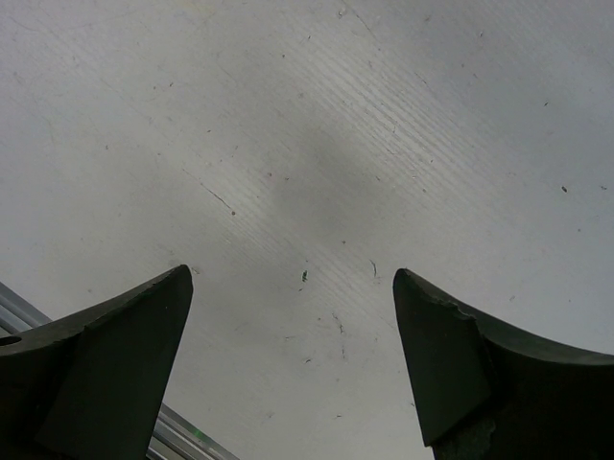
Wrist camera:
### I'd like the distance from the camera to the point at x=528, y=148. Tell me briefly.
I'd say 21.2 cm.

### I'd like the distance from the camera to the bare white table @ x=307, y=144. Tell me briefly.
I'd say 22.2 cm.

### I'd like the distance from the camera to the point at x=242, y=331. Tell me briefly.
I'd say 26.0 cm.

